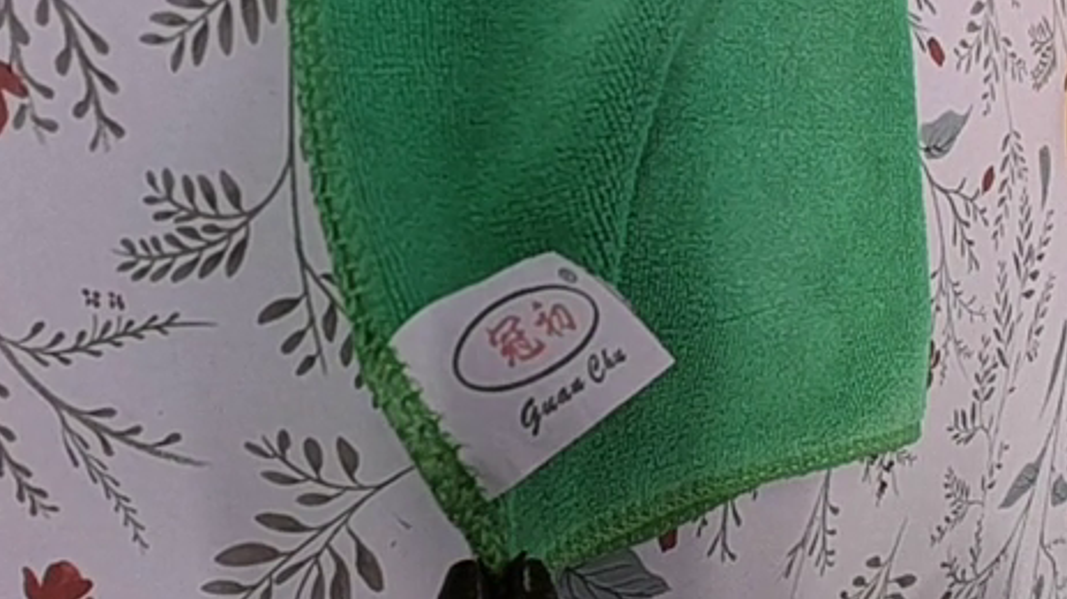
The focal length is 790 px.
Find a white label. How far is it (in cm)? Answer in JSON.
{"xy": [526, 355], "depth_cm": 12.0}
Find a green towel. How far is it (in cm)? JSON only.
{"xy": [600, 31], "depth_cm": 13.4}
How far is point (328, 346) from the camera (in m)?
0.126
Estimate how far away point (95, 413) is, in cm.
10.9
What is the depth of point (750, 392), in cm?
15.3
